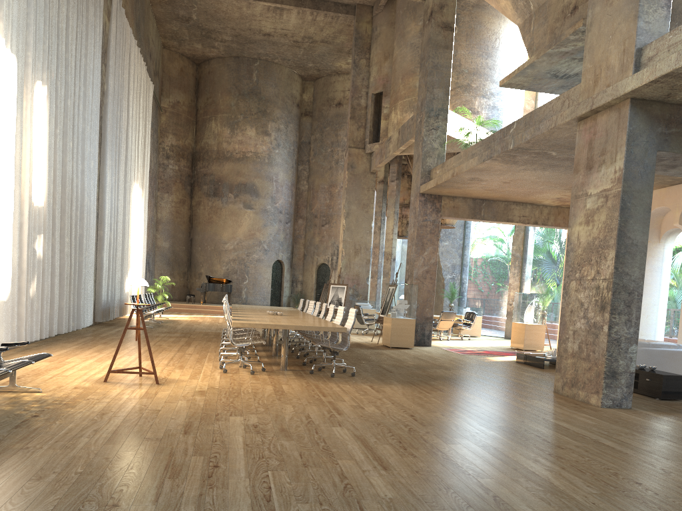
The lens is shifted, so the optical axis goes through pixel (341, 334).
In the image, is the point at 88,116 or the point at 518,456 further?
the point at 88,116

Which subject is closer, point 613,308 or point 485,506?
point 485,506

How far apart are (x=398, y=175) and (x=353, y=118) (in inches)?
108

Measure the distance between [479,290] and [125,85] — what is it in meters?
25.7

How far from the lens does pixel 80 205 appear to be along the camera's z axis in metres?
12.7

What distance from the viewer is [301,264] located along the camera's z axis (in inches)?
1166

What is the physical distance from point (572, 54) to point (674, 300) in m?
29.2

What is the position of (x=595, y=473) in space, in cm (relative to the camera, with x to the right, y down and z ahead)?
(195, 106, 448)

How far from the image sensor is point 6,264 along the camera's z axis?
8716mm

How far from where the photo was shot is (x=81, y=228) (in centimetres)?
1276

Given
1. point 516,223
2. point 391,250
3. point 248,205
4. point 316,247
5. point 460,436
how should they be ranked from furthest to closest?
point 316,247, point 248,205, point 391,250, point 516,223, point 460,436

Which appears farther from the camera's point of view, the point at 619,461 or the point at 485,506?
the point at 619,461

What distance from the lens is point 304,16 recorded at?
2218 cm

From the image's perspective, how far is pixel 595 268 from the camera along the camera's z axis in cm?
770

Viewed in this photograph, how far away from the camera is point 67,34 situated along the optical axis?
1114cm

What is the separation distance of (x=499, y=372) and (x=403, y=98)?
11321 millimetres

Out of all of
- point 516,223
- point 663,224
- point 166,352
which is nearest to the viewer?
point 166,352

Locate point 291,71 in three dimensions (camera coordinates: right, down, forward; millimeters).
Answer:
(-2338, -12405, 27576)

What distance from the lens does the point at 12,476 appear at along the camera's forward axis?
142 inches

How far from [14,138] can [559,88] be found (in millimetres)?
11141

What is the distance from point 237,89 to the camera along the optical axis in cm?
2654

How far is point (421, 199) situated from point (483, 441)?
1040cm

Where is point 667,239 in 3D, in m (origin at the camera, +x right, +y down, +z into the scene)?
(18.56, -5.39, 33.26)
